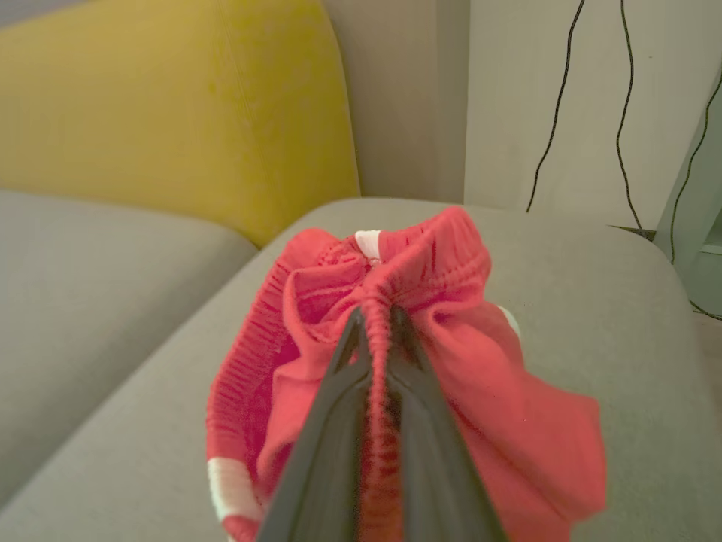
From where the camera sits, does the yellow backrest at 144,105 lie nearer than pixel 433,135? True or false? True.
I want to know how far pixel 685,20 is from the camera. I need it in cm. The depth is 65.9cm.
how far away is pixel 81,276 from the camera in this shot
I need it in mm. It's about 526mm away.
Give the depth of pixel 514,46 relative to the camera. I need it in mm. It's 816mm away.
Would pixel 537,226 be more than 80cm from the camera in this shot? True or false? False.
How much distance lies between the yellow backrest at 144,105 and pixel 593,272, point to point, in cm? ~71.6cm
